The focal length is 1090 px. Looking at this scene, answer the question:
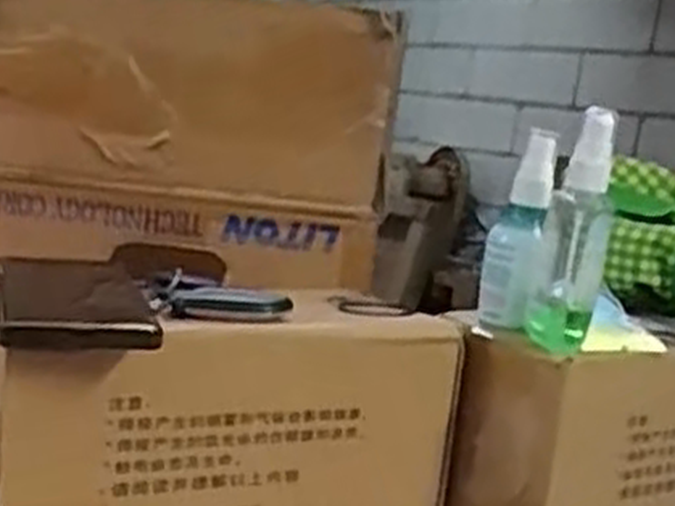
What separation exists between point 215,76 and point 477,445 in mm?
374

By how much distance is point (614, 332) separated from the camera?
2.271ft

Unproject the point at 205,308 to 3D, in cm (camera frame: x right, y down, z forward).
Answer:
(-7.5, 3.1, 61.1)

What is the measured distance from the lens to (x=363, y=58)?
2.814 feet

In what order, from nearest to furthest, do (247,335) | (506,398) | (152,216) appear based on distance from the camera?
(247,335) < (506,398) < (152,216)

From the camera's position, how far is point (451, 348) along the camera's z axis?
66.1cm

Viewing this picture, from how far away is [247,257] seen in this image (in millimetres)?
854

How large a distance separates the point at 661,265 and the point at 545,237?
0.110 meters

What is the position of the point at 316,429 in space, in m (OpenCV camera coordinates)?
(-0.012, 0.101, 0.620)

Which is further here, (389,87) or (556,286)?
(389,87)

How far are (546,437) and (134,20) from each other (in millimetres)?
422

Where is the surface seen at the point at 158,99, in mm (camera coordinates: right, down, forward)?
(-147, -126, 895)

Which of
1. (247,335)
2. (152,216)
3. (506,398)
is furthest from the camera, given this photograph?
(152,216)

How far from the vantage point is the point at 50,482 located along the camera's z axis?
1.758 ft

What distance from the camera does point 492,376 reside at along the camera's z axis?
2.214 feet

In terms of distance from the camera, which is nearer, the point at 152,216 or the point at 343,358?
the point at 343,358

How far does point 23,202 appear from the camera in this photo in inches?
32.93

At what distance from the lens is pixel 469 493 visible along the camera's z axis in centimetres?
68.9

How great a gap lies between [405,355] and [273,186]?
27.2 cm

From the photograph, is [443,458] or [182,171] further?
[182,171]

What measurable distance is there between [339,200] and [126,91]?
0.192 metres

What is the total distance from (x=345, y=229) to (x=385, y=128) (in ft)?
0.281

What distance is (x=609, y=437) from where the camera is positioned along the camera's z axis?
2.180 feet
